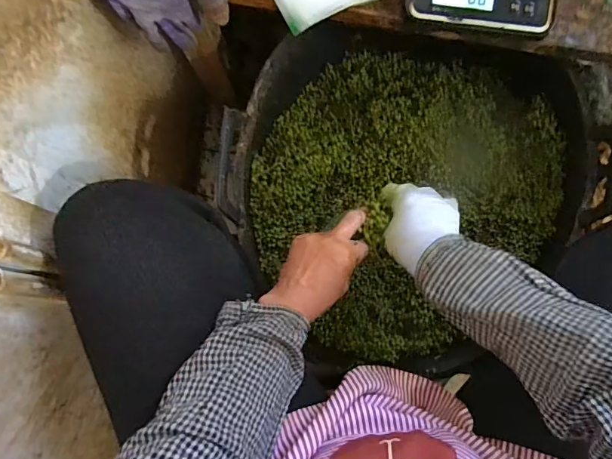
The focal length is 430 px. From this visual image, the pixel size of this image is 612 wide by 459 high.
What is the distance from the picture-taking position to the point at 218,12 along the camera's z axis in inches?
17.96

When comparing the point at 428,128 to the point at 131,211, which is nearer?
the point at 131,211

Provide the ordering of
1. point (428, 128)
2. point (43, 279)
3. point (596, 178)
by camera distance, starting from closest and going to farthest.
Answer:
point (43, 279), point (596, 178), point (428, 128)

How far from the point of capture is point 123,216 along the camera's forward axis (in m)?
0.376

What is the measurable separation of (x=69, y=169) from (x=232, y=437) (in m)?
0.322

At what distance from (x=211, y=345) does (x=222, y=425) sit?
70 millimetres

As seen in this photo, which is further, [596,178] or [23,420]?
[596,178]

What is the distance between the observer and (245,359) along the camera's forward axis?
0.350 metres

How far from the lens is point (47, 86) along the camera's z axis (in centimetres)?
43.6

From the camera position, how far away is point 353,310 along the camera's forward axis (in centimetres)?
56.8

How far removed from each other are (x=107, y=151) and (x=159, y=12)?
168 millimetres

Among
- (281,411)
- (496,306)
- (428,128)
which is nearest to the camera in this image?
(496,306)

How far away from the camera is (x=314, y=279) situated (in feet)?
1.344

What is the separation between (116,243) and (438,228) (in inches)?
11.02

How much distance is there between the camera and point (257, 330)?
366 millimetres

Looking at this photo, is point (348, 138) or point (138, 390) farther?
point (348, 138)

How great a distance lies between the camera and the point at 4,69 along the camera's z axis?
38.6 cm

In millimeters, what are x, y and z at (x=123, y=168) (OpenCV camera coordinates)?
(-223, -73, 590)

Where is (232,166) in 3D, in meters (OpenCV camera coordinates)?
(-0.081, -0.071, 0.526)

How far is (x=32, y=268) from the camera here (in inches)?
15.64

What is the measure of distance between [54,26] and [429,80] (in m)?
0.441

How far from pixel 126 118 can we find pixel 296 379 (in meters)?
0.394

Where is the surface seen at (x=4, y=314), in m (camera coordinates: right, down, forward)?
(-0.246, 0.073, 0.396)
